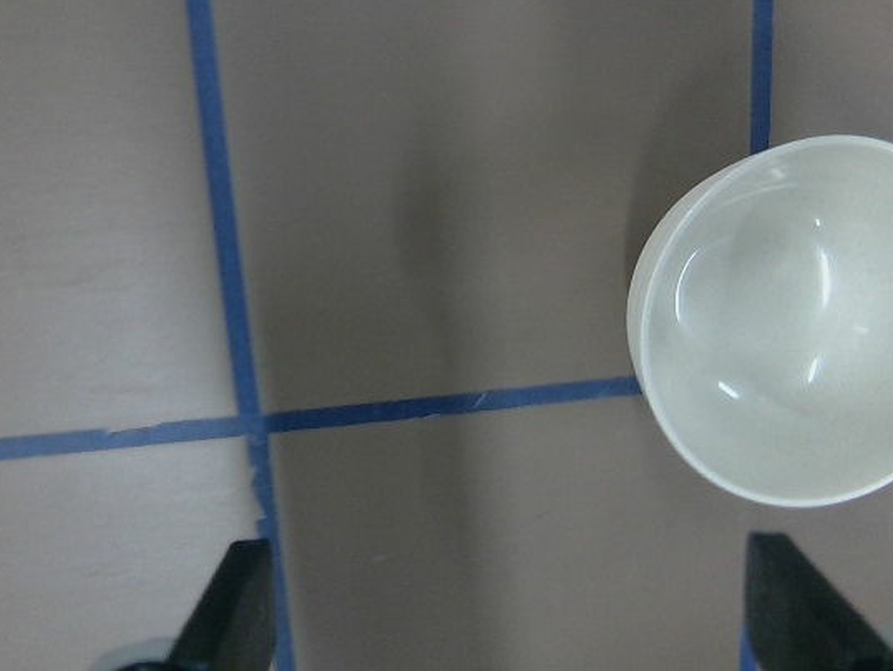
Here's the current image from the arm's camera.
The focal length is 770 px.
Prompt: In this picture, the bowl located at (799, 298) is left of the gripper or right?
Response: Compared with the jaws, the bowl is off to the right.

Prompt: For alignment with the bowl, how much vertical motion in the tool frame does the gripper need?
Response: Measured in the wrist cam image, the bowl's vertical distance from the end effector's aim line is 2.3 cm up.

Prompt: What's the camera's distance to the bowl?
Response: The bowl has a depth from the camera of 36.6 cm.

